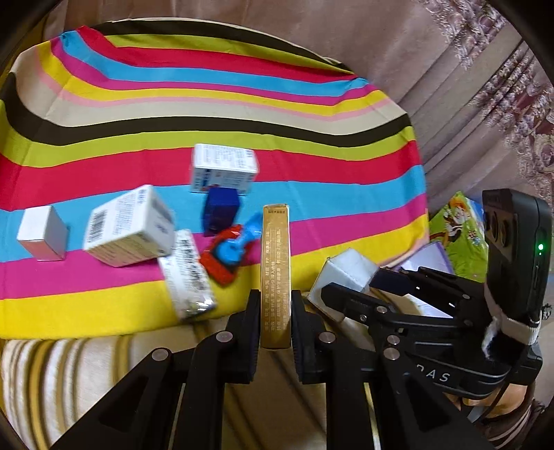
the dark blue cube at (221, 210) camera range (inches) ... 7
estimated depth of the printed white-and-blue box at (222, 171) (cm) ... 20
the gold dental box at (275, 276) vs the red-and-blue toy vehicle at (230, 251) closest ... gold dental box
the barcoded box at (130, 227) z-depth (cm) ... 12
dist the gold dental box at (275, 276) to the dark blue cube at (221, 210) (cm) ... 9
